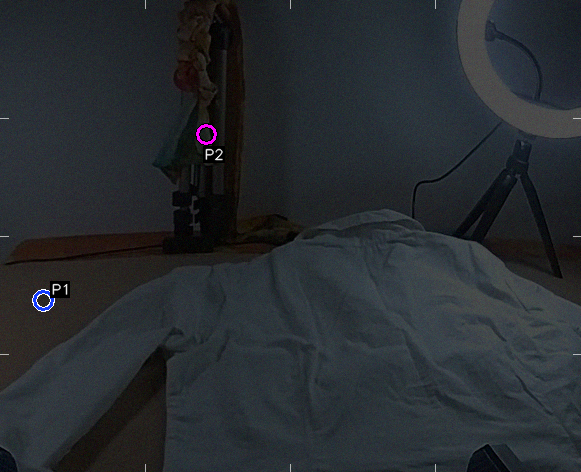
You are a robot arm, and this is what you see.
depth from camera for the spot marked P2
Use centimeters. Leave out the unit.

67.3

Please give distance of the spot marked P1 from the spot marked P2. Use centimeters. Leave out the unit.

29.1

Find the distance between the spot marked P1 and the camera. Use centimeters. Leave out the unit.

58.2

